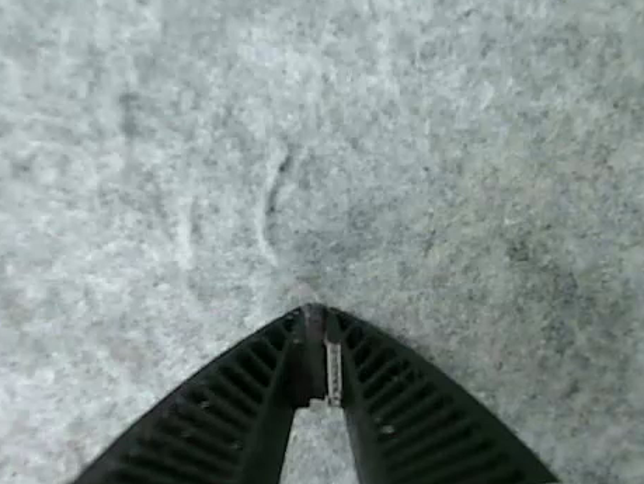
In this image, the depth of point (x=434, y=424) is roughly 9.4 cm.
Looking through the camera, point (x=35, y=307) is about 11.9 cm away.
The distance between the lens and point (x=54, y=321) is 11.9 cm.
